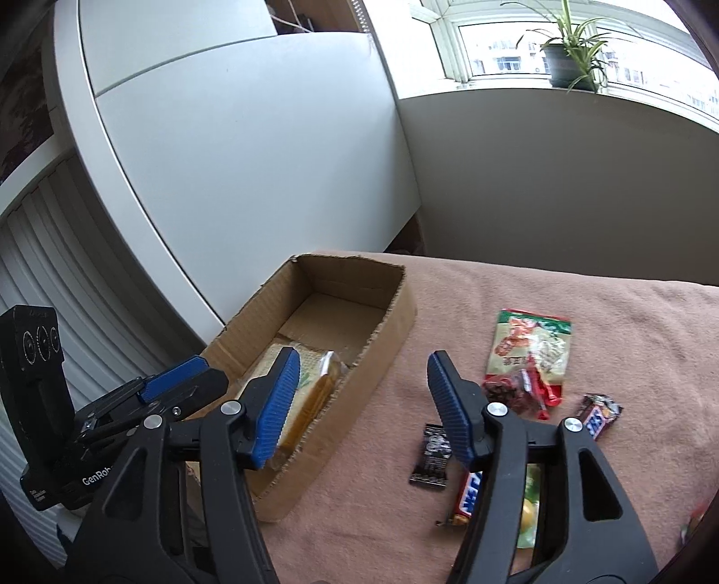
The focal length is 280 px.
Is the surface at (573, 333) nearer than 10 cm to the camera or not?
No
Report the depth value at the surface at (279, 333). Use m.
The depth is 0.34 m.
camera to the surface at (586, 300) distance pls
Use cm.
22 cm.
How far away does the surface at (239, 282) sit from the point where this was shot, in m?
Somewhere near 0.37 m.
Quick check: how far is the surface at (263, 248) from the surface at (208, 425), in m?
Around 0.36 m, point to point.
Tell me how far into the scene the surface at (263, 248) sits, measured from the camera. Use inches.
16 in or so.
